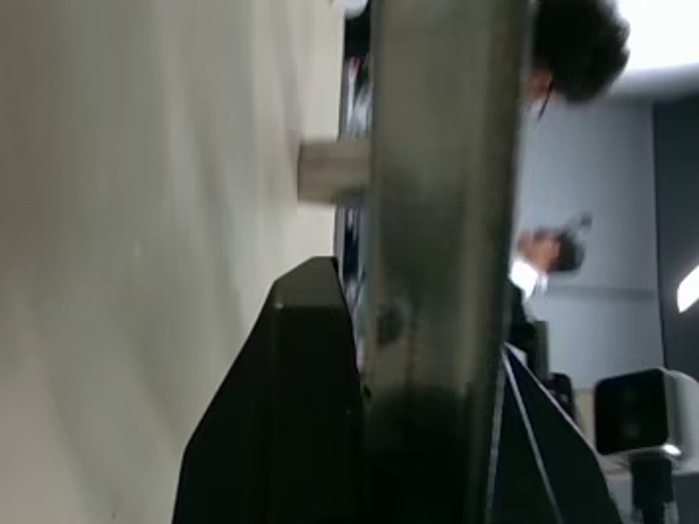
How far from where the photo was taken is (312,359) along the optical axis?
0.236 feet

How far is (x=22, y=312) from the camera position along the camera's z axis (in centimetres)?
11.1

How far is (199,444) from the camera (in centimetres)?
6.7

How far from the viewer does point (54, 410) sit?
124 millimetres

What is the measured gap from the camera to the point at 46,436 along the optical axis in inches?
4.81

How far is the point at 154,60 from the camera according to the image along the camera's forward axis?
154mm

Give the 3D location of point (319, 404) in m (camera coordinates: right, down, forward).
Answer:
(-0.003, 0.012, 0.068)

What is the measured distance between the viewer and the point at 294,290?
0.08m

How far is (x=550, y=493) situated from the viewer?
0.07 metres

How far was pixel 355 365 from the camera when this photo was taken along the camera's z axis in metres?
0.07

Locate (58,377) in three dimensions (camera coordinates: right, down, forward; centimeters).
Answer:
(-4.7, 1.9, 12.4)
